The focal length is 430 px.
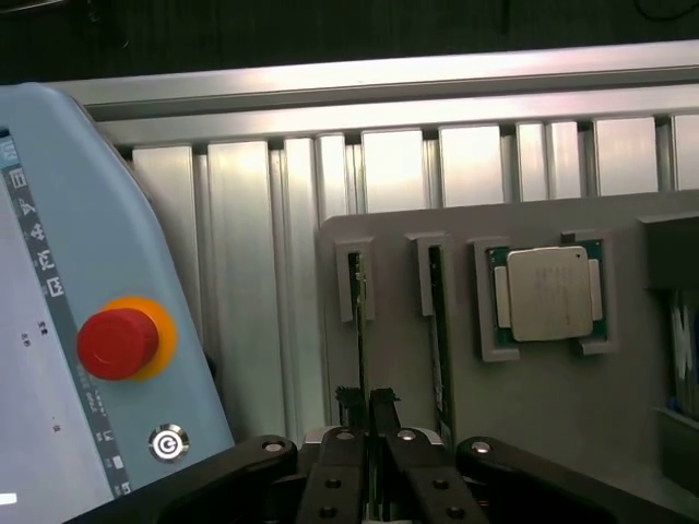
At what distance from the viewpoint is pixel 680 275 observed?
0.631ft

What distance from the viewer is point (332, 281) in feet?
0.713

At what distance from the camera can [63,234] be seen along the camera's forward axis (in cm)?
19.0

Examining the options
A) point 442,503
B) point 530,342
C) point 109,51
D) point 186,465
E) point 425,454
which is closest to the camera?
point 442,503

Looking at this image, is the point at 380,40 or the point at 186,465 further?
the point at 380,40

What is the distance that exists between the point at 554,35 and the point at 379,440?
124.9 centimetres

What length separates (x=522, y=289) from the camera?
0.656ft

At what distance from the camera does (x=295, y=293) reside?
22.1cm

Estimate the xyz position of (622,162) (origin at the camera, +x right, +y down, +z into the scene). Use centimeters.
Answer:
(14.0, -5.4, 21.9)

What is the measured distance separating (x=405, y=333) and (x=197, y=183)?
132 millimetres

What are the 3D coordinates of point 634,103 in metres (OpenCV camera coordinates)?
(0.147, -0.085, 0.219)

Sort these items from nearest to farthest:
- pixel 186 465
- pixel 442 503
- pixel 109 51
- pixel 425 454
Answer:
pixel 442 503
pixel 425 454
pixel 186 465
pixel 109 51

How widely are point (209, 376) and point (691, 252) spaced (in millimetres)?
221

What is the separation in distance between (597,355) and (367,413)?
0.462 feet

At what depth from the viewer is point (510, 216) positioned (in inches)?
8.45

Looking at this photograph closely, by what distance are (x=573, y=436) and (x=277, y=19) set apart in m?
1.141

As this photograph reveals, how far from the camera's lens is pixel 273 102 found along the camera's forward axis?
0.737ft

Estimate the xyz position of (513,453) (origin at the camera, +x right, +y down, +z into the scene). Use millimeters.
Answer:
(37, 42, 96)

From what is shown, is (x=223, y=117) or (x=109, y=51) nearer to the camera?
(x=223, y=117)

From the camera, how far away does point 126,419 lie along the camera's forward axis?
19.2 centimetres

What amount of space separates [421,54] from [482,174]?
98.1 cm

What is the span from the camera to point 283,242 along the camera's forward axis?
0.223 m

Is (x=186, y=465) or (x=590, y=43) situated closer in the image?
(x=186, y=465)
